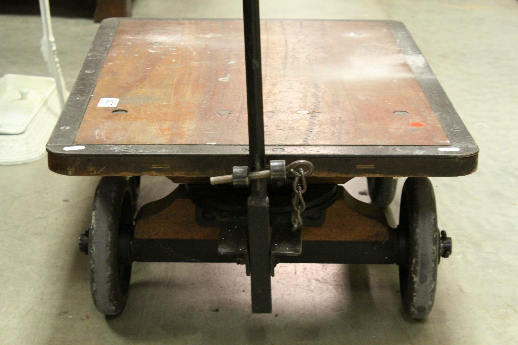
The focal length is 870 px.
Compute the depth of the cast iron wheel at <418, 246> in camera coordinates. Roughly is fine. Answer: 1.4 m or so.
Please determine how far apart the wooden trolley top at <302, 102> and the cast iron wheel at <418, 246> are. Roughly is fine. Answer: The distance is about 0.3 m.
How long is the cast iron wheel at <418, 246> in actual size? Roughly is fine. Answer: It's about 0.2 m long.
